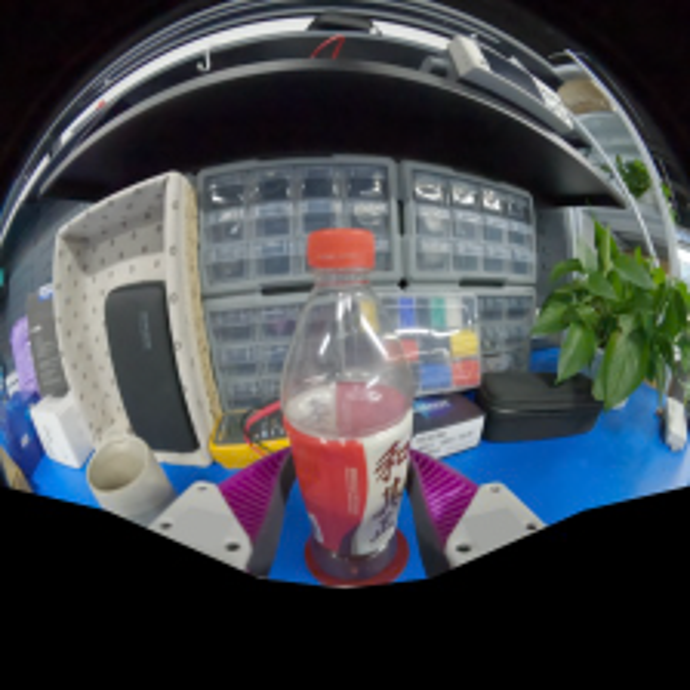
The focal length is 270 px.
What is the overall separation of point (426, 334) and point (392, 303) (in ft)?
0.188

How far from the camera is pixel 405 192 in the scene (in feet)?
1.039

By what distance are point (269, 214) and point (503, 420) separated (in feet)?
1.260

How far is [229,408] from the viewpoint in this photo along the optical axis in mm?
353

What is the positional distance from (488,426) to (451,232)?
268 mm

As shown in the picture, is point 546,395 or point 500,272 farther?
point 500,272

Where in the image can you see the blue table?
[571, 469]

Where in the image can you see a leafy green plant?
(626, 315)

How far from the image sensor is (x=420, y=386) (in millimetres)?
322

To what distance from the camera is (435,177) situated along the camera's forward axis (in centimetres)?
31.5

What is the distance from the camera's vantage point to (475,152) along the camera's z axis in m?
0.352

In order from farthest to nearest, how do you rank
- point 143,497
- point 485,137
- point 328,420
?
point 485,137, point 143,497, point 328,420

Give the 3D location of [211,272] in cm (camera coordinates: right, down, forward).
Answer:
(-17.5, -9.1, 30.7)

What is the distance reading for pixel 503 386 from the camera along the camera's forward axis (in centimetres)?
29.8

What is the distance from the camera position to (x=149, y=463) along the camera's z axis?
13.5 centimetres

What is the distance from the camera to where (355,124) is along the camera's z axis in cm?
29.8

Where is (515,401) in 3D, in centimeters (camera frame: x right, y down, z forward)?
(20.1, 6.9, 26.8)

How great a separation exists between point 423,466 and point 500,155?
528mm

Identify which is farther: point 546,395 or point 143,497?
point 546,395
